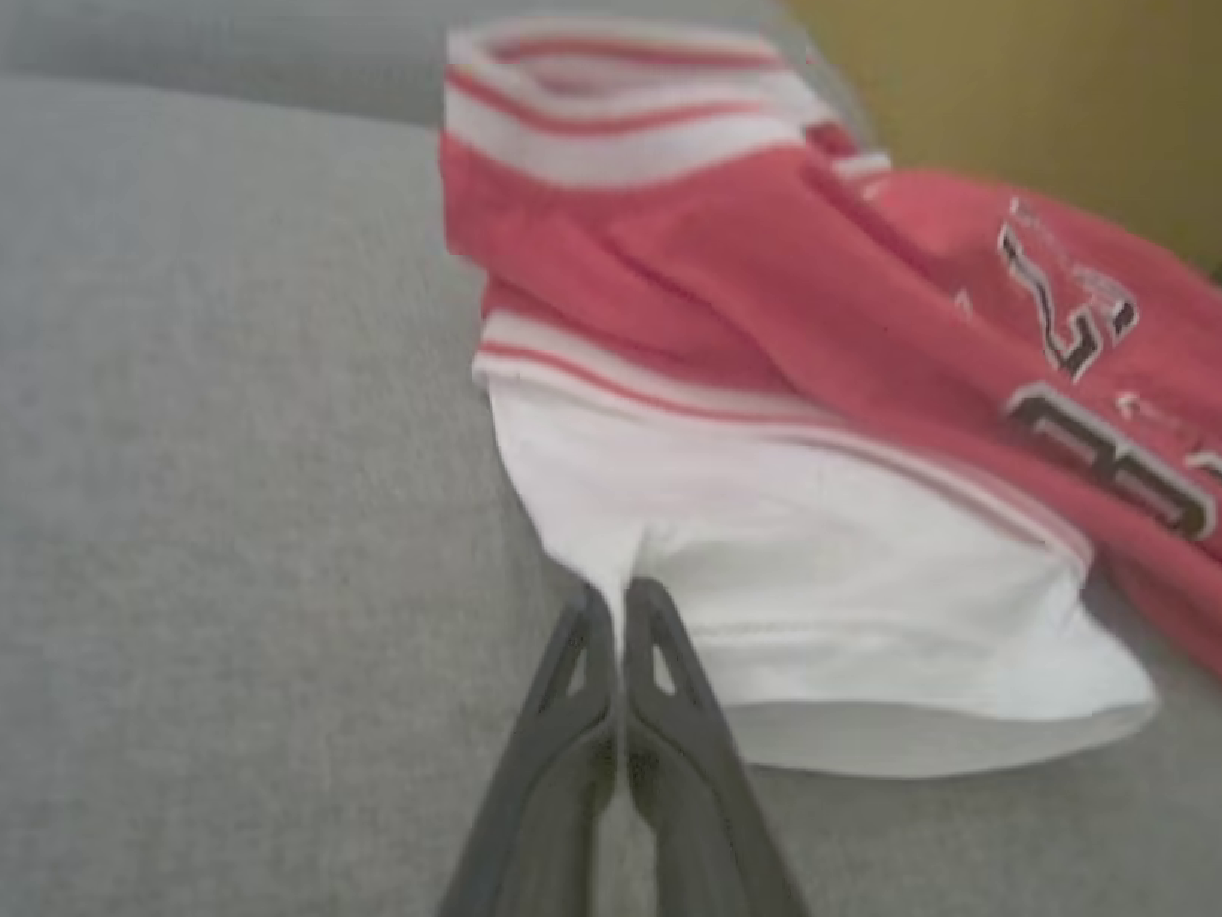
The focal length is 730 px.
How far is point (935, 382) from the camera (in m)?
0.168
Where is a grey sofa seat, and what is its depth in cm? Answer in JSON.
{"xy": [109, 585], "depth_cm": 12.1}
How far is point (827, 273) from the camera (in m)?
0.158
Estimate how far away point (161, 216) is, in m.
0.183
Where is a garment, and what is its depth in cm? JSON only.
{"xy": [871, 574], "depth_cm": 15.2}
